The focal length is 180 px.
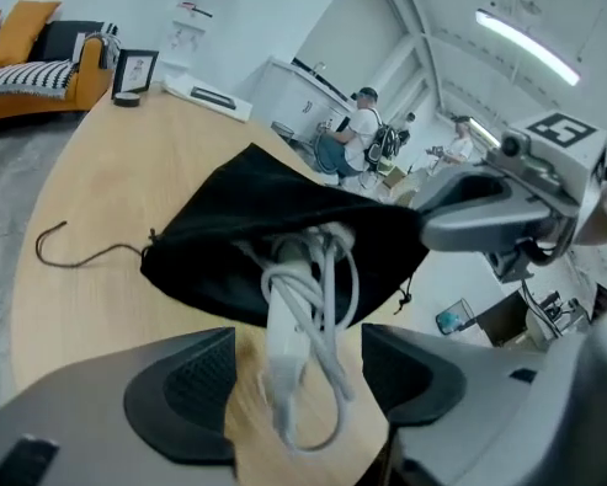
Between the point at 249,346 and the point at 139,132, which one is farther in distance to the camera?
the point at 139,132

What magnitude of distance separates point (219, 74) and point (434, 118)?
17.459 feet

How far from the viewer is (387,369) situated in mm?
63

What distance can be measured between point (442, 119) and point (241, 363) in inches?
243.49

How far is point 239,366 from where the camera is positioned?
4.69 inches

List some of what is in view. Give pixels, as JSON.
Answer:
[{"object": "bag", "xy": [244, 228]}]

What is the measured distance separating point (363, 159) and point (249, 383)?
1785 mm

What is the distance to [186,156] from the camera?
231 mm

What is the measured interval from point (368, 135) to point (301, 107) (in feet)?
2.30

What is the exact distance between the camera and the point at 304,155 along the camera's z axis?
2126 mm

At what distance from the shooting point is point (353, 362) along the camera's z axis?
6.75 inches

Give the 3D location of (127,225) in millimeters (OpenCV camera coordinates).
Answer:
(-157, -15, 128)

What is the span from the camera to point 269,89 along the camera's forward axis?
4.609 ft

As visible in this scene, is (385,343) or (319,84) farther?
(319,84)

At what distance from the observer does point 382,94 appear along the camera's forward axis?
2649mm

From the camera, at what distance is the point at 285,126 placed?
1.58m

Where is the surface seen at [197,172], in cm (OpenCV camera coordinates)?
(-14.4, -9.6, 22.3)

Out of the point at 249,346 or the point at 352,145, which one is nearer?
the point at 249,346
